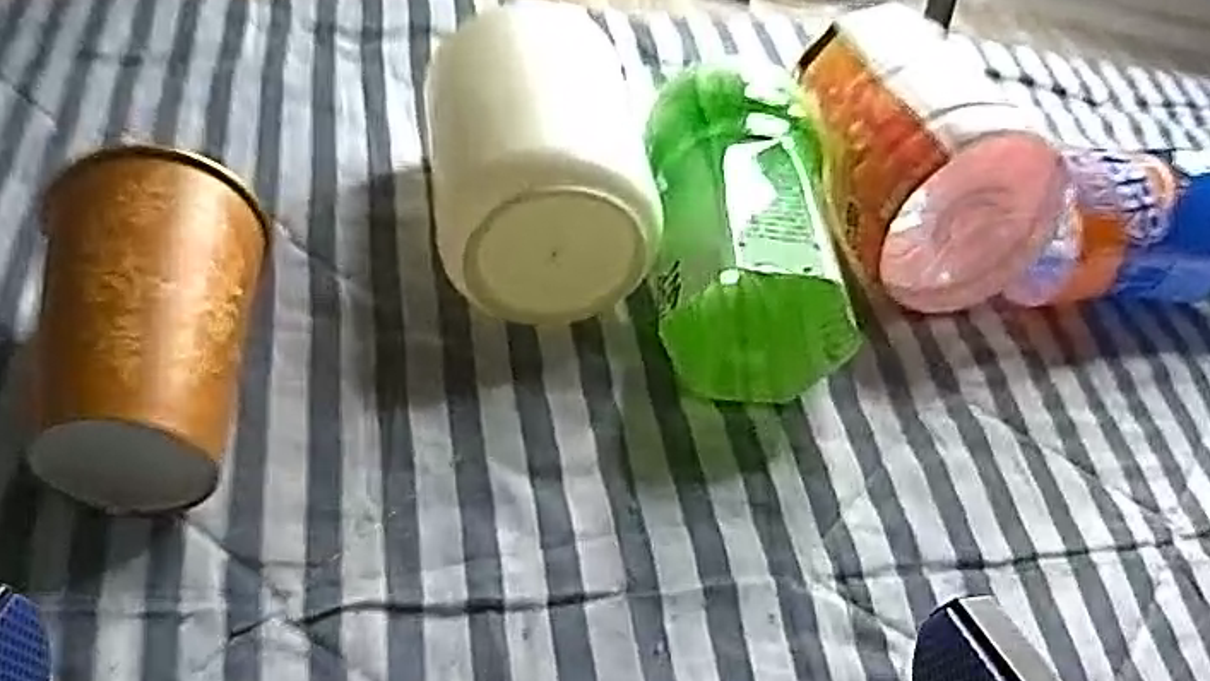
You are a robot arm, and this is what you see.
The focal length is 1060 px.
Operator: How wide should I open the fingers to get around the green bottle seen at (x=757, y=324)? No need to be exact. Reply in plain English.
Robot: To fit around the green bottle seen at (x=757, y=324), the fingers should spread 6 cm.
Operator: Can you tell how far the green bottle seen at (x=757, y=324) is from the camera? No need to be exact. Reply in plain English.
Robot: The z-distance from the camera to the green bottle seen at (x=757, y=324) is 31 cm.
